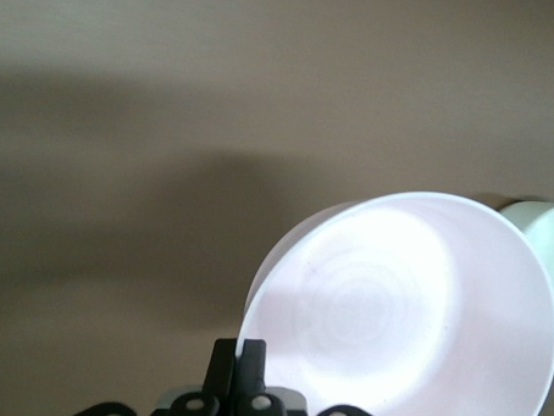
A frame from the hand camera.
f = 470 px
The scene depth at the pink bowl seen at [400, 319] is 212mm.
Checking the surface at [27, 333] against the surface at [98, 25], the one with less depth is the surface at [98, 25].
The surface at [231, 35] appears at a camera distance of 278mm.
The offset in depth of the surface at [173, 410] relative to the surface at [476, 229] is -60mm.
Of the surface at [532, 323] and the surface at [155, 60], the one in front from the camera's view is the surface at [532, 323].
